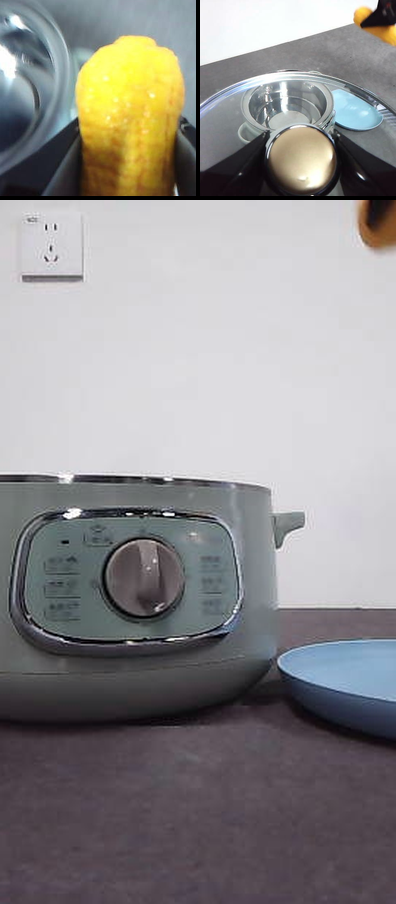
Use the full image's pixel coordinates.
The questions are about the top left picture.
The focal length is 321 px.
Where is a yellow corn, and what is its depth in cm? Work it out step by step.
Position in the image: (130, 105)
Edges: (80, 134), (175, 134)
Apparent size = 175 - 80 = 95 px
Actual size ≈ 3.2 cm
Distance from the camera = focal length * actual size / apparent size = 321 * 3.2 / 95 = 10.8 cm
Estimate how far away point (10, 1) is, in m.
0.356
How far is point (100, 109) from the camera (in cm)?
10.1
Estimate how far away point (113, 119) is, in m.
0.099
